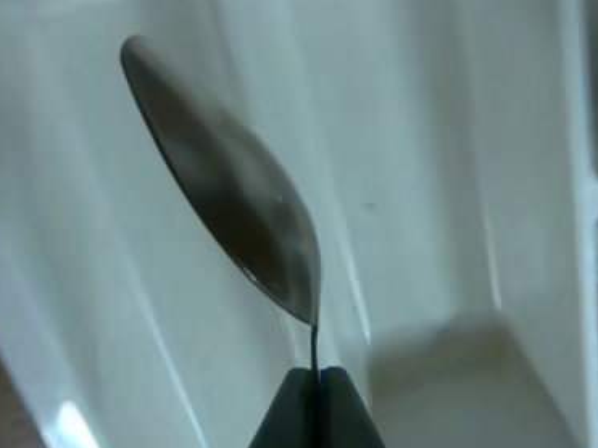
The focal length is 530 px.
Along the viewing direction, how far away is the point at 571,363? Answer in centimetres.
about 17.0 cm

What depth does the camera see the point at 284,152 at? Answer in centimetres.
about 18.2 cm

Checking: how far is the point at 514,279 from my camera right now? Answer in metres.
about 0.187 m

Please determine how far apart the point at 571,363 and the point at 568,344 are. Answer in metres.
about 0.007 m

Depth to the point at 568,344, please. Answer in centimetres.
about 16.8 cm

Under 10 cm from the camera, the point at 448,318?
no

